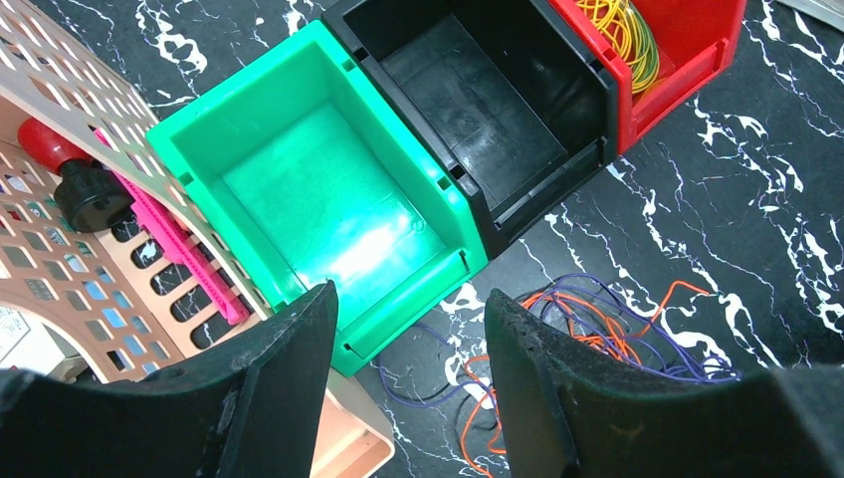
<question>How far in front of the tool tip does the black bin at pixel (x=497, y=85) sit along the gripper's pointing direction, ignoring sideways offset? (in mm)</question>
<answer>228 millimeters</answer>
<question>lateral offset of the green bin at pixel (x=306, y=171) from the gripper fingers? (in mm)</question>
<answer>left: 77 millimeters</answer>
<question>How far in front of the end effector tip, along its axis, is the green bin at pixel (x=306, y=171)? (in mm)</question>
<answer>161 millimeters</answer>
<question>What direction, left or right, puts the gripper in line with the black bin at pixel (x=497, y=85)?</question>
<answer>right</answer>
